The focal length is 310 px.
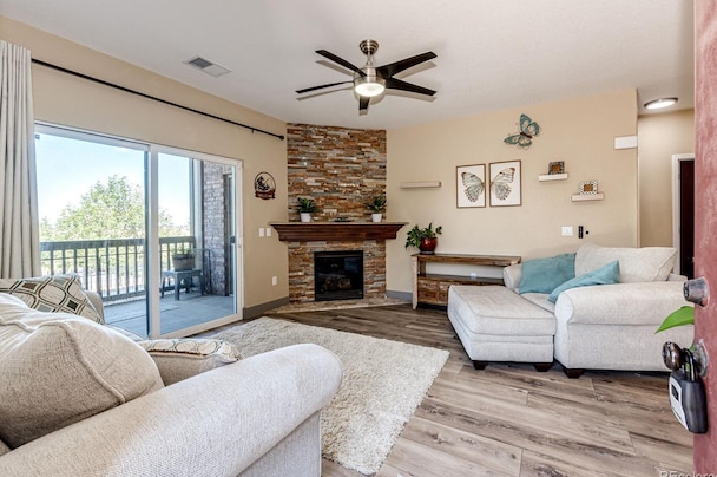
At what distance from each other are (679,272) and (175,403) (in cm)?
576

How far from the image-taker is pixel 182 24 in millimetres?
2354

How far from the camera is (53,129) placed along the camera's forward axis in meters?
2.52

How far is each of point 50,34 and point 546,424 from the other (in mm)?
4454

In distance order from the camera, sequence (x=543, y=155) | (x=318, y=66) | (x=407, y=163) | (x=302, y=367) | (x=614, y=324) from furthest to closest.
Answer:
(x=407, y=163) > (x=543, y=155) > (x=318, y=66) > (x=614, y=324) > (x=302, y=367)

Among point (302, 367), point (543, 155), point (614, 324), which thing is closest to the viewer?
point (302, 367)

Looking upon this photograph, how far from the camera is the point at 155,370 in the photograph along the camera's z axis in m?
0.87

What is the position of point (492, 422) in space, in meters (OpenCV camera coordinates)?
(0.79, 1.08, 1.86)

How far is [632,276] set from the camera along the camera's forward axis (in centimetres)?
262

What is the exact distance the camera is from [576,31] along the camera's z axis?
8.03 ft

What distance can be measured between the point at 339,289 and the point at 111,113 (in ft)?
11.4

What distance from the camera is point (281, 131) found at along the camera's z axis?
15.1 feet

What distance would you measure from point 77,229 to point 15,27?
153 cm

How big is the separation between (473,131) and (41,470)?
4.77 metres

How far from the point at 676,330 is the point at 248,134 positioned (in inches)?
181

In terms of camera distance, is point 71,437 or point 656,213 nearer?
point 71,437

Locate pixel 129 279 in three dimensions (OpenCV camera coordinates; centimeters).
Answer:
(-226, 40, 311)

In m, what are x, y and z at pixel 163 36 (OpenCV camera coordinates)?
(-1.56, -1.62, 2.50)

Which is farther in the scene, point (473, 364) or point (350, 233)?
point (350, 233)

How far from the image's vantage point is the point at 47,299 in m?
1.91

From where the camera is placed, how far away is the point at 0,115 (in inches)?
83.5

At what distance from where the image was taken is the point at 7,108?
2.15 meters

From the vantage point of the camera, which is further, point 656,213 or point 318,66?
point 656,213
